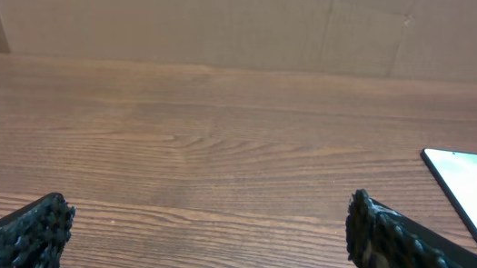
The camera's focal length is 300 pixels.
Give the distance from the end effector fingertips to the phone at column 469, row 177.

Roughly 15.3 in

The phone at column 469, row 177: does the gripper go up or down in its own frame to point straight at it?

Down

